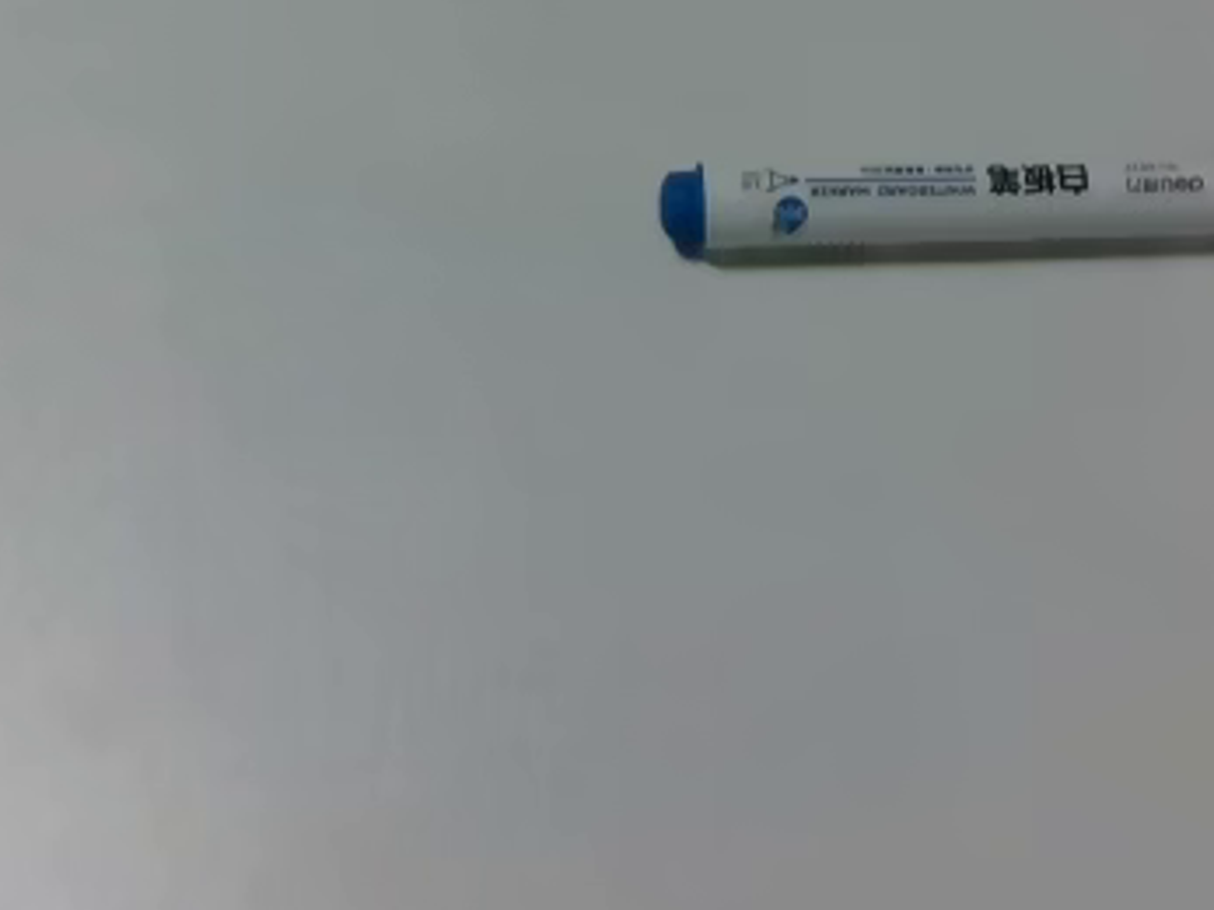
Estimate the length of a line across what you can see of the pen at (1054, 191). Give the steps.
Real size ≈ 1.5 cm
Edge pixels: (1053, 161), (1056, 245)
Apparent size = √((1056 - 1053)² + (245 - 161)²) = 84 px
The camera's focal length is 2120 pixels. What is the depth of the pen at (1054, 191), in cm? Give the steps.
Depth = focal length × real size / apparent size = 2120 × 1.5 / 84 = 37.9 cm
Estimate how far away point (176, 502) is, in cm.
36.5
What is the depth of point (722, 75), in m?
0.414
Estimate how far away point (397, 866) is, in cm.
33.1
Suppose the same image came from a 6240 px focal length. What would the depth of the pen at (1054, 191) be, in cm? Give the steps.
Depth = focal length × real size / apparent size = 6240 × 1.5 / 84 = 111.4 cm
